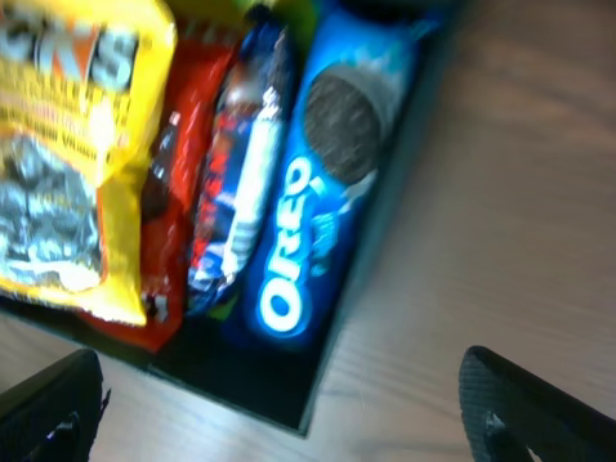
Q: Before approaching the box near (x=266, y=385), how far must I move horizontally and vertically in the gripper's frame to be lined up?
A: 0.5 centimetres to the left, 8.2 centimetres down.
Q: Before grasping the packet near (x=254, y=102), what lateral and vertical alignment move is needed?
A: 0.9 centimetres to the left, 4.7 centimetres up.
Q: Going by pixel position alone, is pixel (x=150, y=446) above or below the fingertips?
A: Below.
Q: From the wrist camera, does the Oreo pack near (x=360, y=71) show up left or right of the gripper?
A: Right.
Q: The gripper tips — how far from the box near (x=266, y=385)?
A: 11.5 centimetres.
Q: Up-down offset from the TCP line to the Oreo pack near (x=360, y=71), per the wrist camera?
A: 6.0 centimetres up.
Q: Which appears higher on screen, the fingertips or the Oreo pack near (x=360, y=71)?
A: The Oreo pack near (x=360, y=71).
